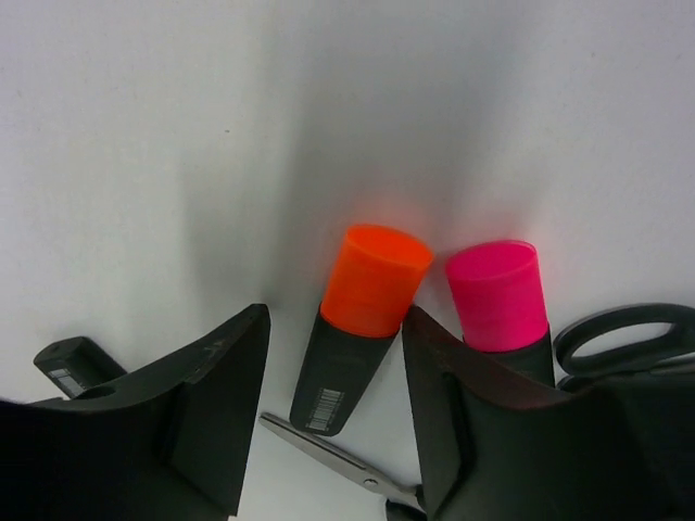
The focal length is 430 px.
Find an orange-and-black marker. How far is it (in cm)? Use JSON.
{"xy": [382, 263], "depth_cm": 11.9}
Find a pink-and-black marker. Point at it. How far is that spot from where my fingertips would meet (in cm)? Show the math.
Where the fingertips would meet: at (333, 312), depth ≈ 14.9 cm
Pink-and-black marker: at (493, 277), depth ≈ 12.1 cm
Forward = object depth − fingertip depth = 12.1 − 14.9 = -2.8 cm
Right of the fingertips ≈ 4.7 cm
Down from the fingertips ≈ -1.3 cm
Straight-line distance = √(forward² + right² + down²) = √((-2.8)² + 4.7² + (-1.3)²) = 5.6 cm
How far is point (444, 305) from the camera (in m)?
0.14
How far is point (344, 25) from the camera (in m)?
0.09
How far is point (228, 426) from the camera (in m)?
0.11
